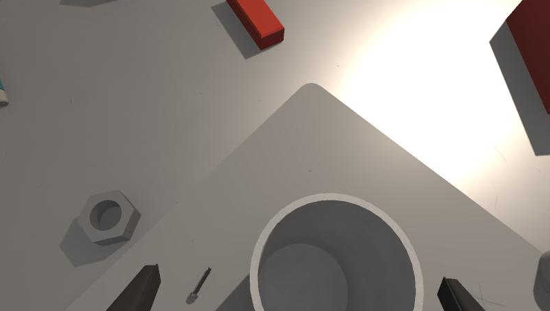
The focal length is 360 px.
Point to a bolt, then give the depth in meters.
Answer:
(200, 284), 0.232 meters

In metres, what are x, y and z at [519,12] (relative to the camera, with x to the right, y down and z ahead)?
(0.221, -0.129, 0.327)

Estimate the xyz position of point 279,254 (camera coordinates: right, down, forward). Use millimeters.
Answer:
(3, 67, 242)

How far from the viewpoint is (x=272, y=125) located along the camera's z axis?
286mm

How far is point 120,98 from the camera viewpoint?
290 millimetres

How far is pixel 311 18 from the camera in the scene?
1.096 feet

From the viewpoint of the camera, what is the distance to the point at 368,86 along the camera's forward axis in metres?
0.307

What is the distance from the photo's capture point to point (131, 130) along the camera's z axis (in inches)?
10.99

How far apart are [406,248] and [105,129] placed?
23.7 centimetres

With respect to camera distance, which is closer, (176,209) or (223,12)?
(176,209)

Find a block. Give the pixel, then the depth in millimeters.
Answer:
(256, 17), 307 millimeters

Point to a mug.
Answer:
(335,265)

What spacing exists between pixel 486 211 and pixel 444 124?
0.245 ft

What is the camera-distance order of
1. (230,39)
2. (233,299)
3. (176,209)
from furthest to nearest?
1. (230,39)
2. (176,209)
3. (233,299)

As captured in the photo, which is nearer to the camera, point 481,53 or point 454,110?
point 454,110

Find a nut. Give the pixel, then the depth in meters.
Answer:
(99,209), 0.244 meters

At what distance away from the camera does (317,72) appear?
12.21 inches

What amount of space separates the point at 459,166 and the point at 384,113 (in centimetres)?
7.0

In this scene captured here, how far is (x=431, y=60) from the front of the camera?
32.2 cm

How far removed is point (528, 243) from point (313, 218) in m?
0.184

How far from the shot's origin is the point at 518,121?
0.301 m
